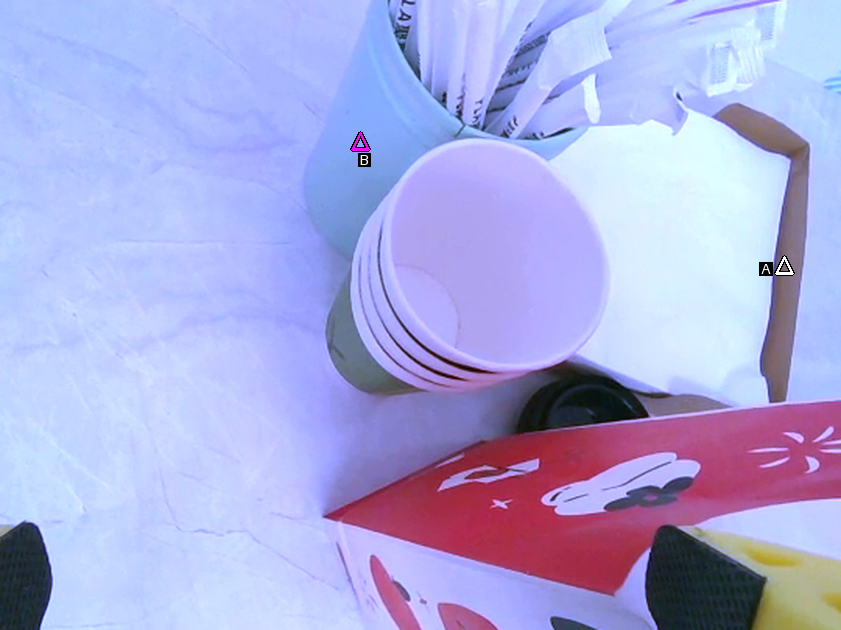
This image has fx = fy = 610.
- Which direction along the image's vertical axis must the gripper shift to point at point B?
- Up.
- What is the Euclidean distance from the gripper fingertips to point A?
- 16.8 inches.
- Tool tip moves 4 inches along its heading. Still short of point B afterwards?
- Yes.
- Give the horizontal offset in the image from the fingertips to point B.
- 0.3 inches right.
